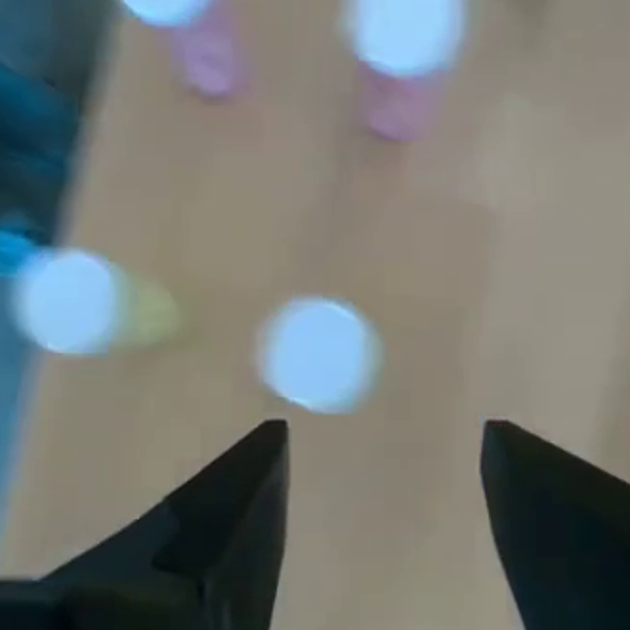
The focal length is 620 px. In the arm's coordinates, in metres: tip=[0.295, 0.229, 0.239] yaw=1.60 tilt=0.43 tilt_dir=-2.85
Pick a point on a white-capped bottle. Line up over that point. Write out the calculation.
White-capped bottle: pixel (319, 354)
Going straight down, the gripper lands at: (386, 407)
Offset right in the image: about -0.015 m
Offset up in the image: about 0.016 m
Image right, in the arm's axes = (cos(yaw), sin(yaw)) = (cos(1.60), sin(1.60)) = (-0.029, 1.000)
Image up, in the arm's axes = (-sin(yaw), cos(yaw)) = (-1.000, -0.029)
Move = offset right * image right + offset up * image up = -0.015 * (-0.029, 1.000) + 0.016 * (-1.000, -0.029) = (-0.016, -0.015) m
New position = tip + move = (0.295, 0.229) + (-0.016, -0.015) = (0.279, 0.214) m
Distance to move = sqrt((-0.016)^2 + (-0.015)^2) = 0.022 m
Lined up before the move (within 0.02 m)? 0.022 >= 0.02, so no
